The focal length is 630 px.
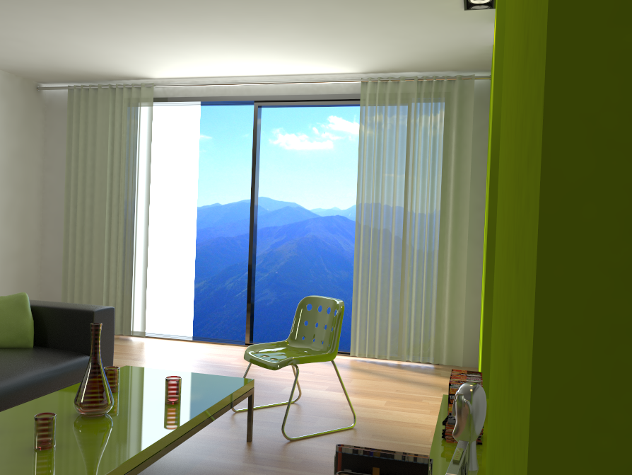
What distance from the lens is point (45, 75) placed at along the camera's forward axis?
6.31m

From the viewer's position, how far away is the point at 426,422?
398 cm

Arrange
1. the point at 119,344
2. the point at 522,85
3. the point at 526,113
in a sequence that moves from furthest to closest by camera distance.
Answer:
the point at 119,344, the point at 522,85, the point at 526,113

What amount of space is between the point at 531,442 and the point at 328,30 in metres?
4.45

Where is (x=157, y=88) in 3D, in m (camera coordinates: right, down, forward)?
(-1.64, -1.53, 6.45)

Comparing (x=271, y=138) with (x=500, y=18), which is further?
(x=271, y=138)

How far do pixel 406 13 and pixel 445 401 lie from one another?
8.23 ft

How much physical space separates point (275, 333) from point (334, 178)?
3296mm

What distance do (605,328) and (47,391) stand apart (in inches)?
144

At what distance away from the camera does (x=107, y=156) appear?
6.44 metres

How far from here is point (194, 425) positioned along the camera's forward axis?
276 centimetres

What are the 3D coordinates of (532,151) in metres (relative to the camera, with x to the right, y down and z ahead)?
(0.17, -0.07, 0.49)

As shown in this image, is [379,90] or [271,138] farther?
[271,138]

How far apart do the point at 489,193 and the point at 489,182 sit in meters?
0.05

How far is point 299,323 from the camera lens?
13.6 ft

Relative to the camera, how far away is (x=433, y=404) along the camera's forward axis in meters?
4.39

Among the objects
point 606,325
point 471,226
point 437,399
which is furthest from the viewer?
point 471,226

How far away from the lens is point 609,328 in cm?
41

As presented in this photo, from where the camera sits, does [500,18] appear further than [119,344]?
No

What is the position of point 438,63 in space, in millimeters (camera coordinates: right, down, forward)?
(1040, -1475, 5332)

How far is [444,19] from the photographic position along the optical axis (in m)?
4.23

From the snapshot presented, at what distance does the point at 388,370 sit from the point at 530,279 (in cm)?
509

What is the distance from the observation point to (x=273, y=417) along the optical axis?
3945 millimetres
